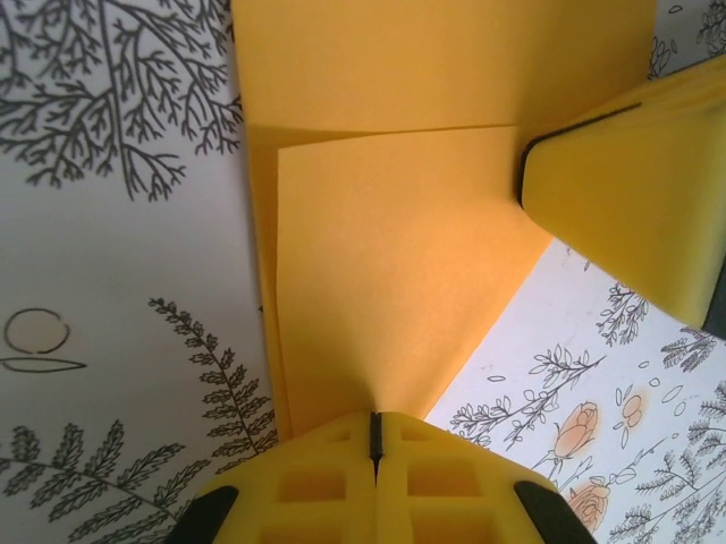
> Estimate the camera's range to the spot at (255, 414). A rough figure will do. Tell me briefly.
Around 3 in.
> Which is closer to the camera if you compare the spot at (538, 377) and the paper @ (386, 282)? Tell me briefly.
The paper @ (386, 282).
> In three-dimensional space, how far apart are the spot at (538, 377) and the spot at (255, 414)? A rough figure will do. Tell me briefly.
Close to 3 in.
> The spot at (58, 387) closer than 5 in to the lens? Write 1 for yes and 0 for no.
1
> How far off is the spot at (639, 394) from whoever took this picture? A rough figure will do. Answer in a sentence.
I'd estimate 6 in.
